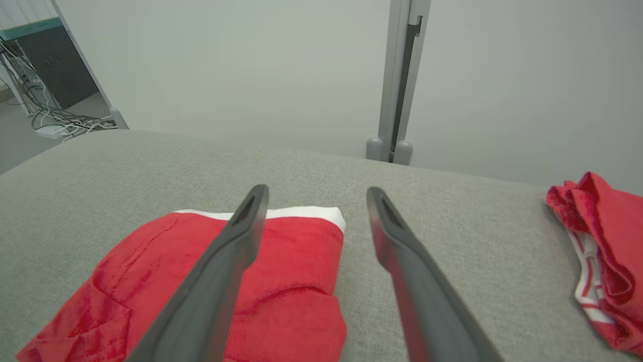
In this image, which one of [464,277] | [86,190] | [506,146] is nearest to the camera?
[464,277]

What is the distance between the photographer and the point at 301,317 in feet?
0.474

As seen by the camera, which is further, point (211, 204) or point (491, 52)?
point (491, 52)

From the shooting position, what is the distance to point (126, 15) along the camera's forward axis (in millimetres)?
639

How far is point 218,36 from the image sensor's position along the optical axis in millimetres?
596

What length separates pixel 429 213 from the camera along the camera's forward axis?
0.265m

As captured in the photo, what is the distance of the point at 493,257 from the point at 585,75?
439 millimetres

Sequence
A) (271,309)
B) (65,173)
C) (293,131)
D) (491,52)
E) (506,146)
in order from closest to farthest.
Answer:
1. (271,309)
2. (65,173)
3. (491,52)
4. (506,146)
5. (293,131)

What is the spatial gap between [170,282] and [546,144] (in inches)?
26.52

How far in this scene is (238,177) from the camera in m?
0.329

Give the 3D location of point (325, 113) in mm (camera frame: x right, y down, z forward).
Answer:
(10, -170, 631)

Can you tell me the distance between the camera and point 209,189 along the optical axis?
1.016 ft

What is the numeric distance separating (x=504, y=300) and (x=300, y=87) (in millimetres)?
563

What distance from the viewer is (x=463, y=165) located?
0.597 m

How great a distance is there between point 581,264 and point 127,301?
34.7 cm

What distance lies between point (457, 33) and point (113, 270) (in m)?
0.572

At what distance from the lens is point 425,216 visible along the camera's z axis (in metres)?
0.262

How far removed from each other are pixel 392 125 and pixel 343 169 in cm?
31.5

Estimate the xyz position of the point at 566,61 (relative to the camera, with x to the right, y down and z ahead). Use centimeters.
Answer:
(42.0, -20.4, 40.8)

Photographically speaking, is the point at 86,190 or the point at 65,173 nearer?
the point at 86,190

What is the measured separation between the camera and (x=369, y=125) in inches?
24.14

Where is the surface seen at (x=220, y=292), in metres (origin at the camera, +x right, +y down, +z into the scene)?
(-0.026, 0.029, 0.064)
